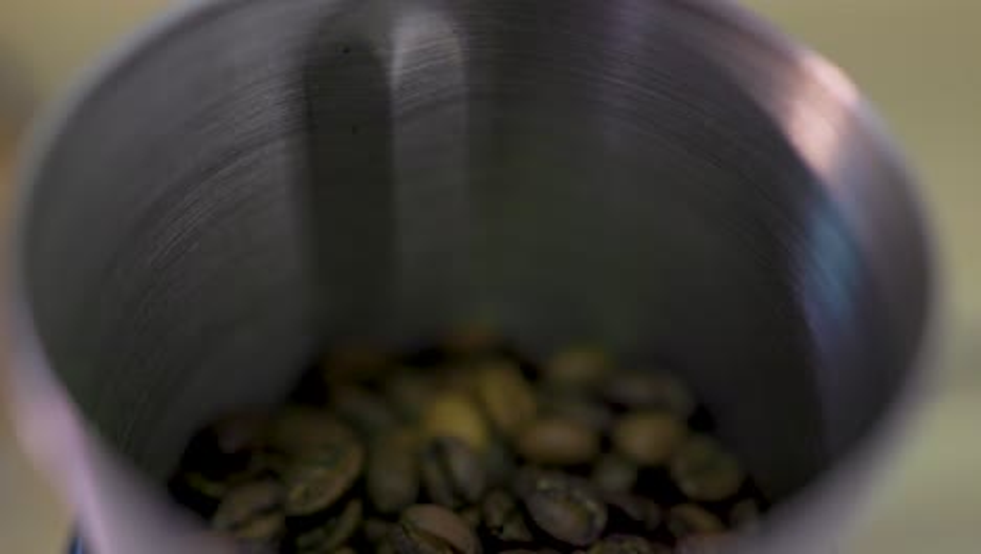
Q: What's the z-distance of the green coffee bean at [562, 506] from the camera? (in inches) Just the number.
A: 8.5
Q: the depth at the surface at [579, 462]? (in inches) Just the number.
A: 9.0
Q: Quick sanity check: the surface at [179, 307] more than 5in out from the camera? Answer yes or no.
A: yes
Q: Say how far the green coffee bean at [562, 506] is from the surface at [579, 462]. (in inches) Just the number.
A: 0.5
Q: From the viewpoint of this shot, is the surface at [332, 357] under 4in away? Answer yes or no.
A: no
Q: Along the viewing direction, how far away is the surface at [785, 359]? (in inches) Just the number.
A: 8.2
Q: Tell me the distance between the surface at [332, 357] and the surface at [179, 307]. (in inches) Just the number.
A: 1.3
